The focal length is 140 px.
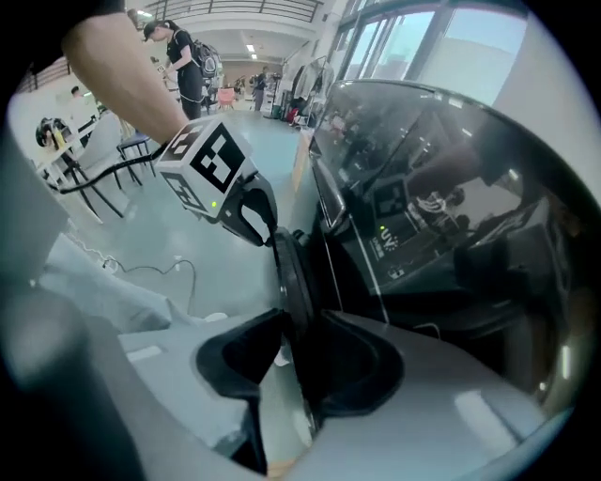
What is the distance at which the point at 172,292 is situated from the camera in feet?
1.993

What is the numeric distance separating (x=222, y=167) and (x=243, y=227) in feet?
0.352

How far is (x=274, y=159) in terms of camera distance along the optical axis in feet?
5.124

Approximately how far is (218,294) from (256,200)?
0.686 m

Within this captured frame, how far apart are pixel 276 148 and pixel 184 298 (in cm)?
196.9

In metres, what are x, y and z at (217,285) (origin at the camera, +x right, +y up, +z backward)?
(-0.471, -0.244, -0.711)

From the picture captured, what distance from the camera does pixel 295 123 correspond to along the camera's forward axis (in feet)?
7.878

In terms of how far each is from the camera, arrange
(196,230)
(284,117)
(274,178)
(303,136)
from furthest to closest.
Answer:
(284,117)
(274,178)
(303,136)
(196,230)

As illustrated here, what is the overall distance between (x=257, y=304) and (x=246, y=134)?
241.4cm

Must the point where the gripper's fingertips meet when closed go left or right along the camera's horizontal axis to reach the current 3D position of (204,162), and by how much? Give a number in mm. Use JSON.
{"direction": "left", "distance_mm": 84}

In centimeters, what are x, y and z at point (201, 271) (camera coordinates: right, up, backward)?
(-58.3, -17.2, -72.2)

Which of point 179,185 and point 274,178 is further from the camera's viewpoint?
point 274,178

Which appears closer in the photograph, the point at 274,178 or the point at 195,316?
the point at 195,316

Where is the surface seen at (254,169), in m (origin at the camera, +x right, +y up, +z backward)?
(-0.072, 0.109, -0.196)

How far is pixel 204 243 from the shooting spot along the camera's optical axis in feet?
2.657

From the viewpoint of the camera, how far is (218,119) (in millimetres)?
100

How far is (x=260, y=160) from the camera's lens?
1.486 meters

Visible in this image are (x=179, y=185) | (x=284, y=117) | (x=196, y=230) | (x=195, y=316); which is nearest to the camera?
(x=179, y=185)

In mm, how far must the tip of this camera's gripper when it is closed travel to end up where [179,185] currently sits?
159

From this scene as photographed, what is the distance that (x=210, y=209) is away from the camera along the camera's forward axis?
13.3 centimetres

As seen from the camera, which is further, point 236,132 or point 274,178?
point 274,178

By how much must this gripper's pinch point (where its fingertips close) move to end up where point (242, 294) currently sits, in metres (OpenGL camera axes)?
(-0.317, -0.239, -0.619)

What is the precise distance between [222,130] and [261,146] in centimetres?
206.0

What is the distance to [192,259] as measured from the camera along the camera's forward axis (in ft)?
2.413

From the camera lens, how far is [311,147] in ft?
0.756

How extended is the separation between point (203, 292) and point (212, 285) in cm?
6.7

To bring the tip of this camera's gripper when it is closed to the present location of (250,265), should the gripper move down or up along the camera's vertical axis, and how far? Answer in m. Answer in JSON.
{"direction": "down", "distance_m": 0.091}
